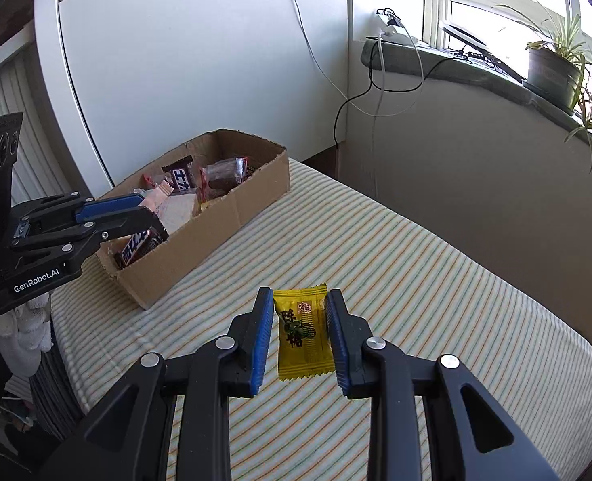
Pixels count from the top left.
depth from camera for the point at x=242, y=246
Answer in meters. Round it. 0.28 meters
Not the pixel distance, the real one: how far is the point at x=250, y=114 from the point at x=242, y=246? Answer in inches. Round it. 13 inches
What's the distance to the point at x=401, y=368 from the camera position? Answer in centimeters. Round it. 6 centimeters
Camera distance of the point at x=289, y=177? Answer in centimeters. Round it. 33 centimeters
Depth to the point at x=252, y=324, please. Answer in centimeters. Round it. 9 centimeters
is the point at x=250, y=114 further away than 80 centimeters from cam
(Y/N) N
